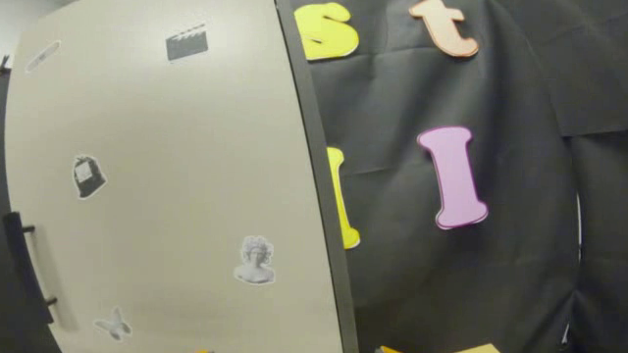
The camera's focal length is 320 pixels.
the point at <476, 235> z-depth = 633 mm
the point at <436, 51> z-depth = 718 mm
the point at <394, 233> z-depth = 656 mm
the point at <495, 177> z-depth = 644 mm
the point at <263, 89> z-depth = 208 mm
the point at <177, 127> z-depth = 206 mm
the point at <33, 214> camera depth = 200 mm
